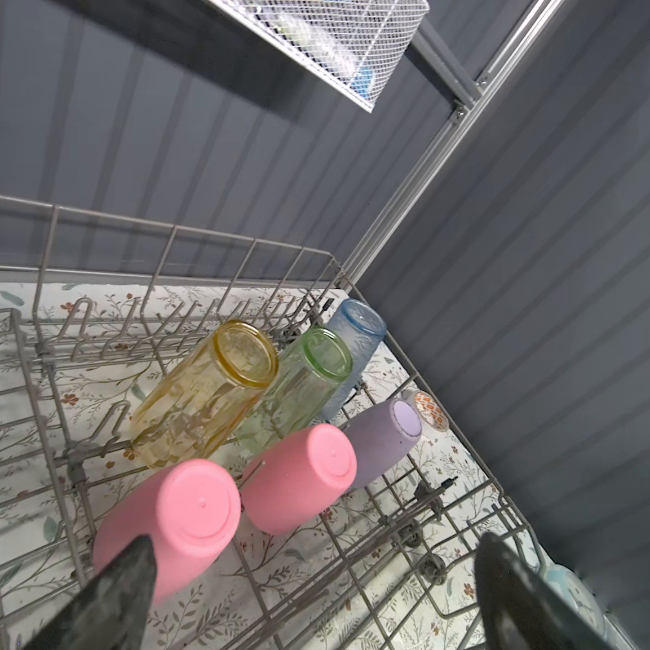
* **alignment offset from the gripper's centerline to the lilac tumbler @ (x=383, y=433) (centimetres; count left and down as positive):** [-8.3, 19.6]
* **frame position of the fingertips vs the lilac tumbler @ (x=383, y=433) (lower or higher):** lower
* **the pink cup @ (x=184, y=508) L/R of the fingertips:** left
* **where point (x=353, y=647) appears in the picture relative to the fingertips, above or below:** below
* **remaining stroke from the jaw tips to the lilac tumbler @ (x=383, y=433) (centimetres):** 27.9
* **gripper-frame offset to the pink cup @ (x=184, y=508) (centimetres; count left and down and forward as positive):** [8.1, 11.1, 11.0]
